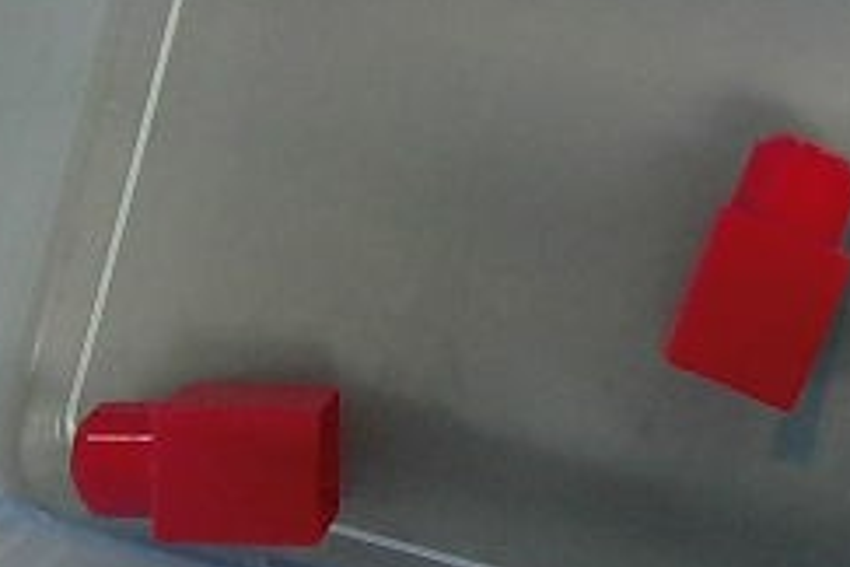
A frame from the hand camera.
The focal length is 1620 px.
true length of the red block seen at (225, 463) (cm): 5.9
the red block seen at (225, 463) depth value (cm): 35.4
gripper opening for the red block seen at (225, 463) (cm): 3.4
